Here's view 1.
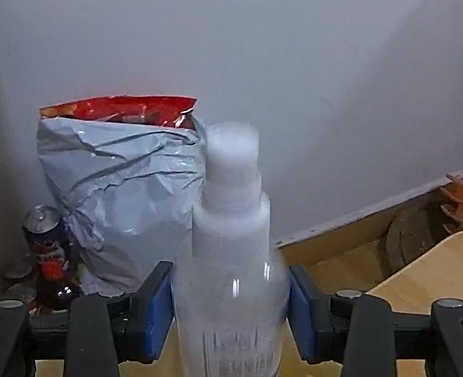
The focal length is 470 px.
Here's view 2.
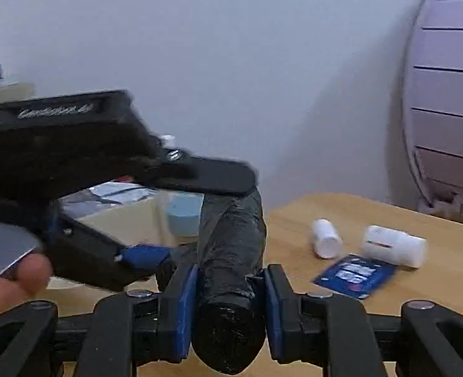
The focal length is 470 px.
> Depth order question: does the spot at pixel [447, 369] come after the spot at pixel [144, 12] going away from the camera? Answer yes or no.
no
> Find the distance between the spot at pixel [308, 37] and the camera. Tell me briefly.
Around 45.6 inches.
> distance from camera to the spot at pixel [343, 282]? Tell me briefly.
About 16.5 inches.
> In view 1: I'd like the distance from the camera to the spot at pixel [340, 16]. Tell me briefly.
About 30.1 inches from the camera.
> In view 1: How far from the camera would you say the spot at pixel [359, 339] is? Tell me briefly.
The camera is 3.1 inches from the spot at pixel [359, 339].
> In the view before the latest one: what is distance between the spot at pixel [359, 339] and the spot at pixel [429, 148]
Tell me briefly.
Straight line: 42.5 inches.
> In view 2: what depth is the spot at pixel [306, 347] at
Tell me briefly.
I'd estimate 4.0 inches.
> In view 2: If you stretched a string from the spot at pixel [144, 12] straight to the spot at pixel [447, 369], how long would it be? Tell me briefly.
Close to 39.0 inches.
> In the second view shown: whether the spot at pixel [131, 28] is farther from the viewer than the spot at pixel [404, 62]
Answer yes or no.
no
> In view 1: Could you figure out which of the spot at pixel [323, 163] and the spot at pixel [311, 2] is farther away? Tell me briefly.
That's the spot at pixel [323, 163].
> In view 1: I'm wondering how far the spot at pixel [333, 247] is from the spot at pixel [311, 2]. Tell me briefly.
Roughly 21.8 inches.
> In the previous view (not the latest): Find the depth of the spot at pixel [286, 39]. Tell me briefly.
It's roughly 29.3 inches from the lens.
